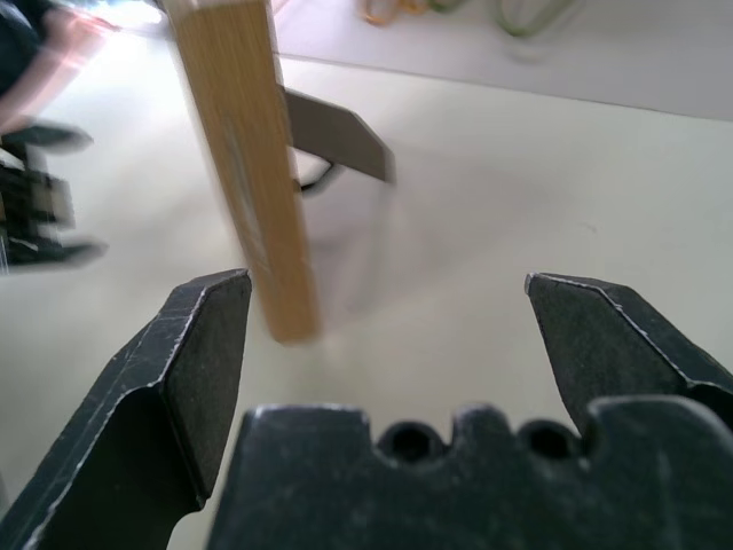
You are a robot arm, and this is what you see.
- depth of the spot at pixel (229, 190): 7.2 inches
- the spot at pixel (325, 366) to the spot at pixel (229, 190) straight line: 4.1 inches
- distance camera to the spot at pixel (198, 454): 2.6 inches
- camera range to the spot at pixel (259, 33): 5.8 inches
